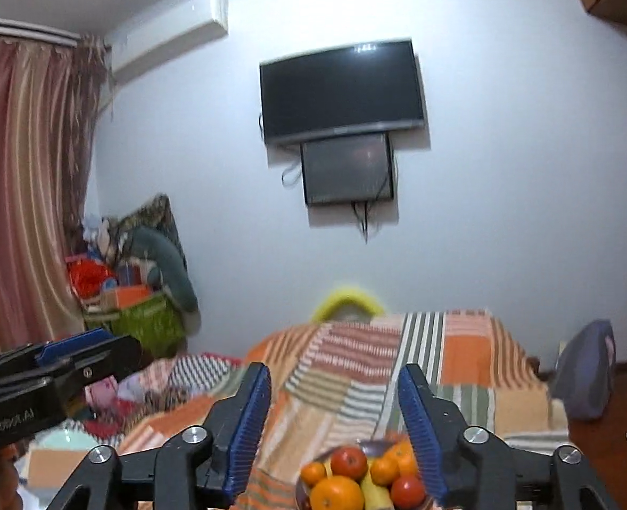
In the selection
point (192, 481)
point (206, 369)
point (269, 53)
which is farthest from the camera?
point (269, 53)

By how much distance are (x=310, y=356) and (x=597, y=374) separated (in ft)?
4.145

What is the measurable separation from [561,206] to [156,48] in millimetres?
2300

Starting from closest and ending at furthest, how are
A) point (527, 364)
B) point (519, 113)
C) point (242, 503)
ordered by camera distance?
point (242, 503) → point (527, 364) → point (519, 113)

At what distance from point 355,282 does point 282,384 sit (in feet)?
3.143

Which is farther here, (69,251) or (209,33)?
(69,251)

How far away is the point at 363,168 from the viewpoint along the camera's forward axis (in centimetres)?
134.7

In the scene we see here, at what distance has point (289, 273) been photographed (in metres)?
1.605

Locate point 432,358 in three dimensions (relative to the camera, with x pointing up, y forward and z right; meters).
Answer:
(-0.223, 0.664, 0.261)

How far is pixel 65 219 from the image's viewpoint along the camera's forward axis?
5.402 ft

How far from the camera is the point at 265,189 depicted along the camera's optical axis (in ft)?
5.167

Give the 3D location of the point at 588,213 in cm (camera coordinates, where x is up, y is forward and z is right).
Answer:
(24.1, 113.2, 126.7)

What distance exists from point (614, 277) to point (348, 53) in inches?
65.68

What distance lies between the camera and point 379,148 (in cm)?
131.5

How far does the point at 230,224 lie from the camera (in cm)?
165.8

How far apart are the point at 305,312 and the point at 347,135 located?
865 millimetres

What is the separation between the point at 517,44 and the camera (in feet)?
3.616

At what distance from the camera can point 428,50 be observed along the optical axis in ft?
4.087

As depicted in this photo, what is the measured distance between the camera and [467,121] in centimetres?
125.6

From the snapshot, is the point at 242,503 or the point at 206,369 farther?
the point at 206,369

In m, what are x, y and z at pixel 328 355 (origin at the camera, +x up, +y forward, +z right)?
(-0.221, 0.708, 0.033)

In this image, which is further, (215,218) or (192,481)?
(215,218)

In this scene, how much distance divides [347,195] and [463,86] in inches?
29.40
